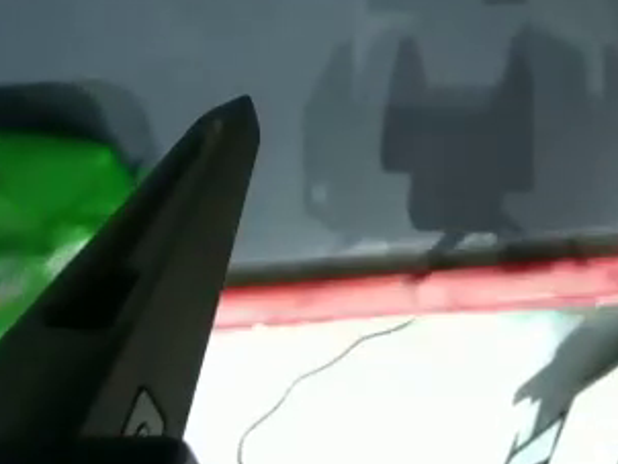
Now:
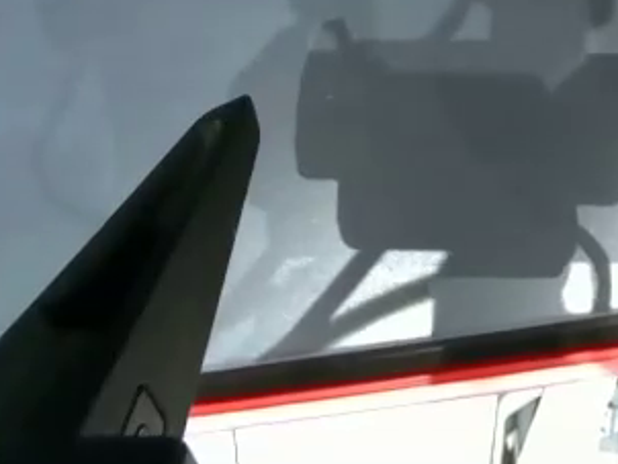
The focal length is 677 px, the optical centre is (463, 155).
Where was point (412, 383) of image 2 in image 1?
[474, 271]
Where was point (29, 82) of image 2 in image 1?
[224, 48]
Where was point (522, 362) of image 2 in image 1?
[554, 262]
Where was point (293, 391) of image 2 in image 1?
[388, 273]
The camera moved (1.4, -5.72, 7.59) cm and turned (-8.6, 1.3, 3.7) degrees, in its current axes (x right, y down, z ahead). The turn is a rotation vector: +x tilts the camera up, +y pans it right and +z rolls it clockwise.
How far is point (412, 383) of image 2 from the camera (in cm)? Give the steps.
Match in image 1: (474, 271)
Lens distortion: small
Corrected for the turn = (474, 271) rotated by (8.6, -1.3, -3.7) degrees = (463, 168)
Disparity in y = 168 − 383 = -215 px
Pixels from centre = 168 − 155 = 13 px
Depth = (focal length × move down − pixels from centre × move ahead) / disparity = (677 × (-5.72) − 13 × 7.59) / (-215) = (-3872.44 − 98.67) / (-215) = -3971.11 / (-215) = 18.5 cm
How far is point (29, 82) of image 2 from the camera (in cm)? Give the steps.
Match in image 1: (224, 48)
Lens distortion: small
Corrected for the turn = (224, 48) rotated by (8.6, -1.3, -3.7) degrees = (188, -44)
Disparity in x = 188 − 29 = 159 px
Pixels from centre = 188 − 463 = -275 px
Depth = (focal length × move right − pixels from centre × move ahead) / disparity = (677 × 1.4 − (-275) × 7.59) / 159 = (947.8 − (-2087.25)) / 159 = 3035.05 / 159 = 19.1 cm
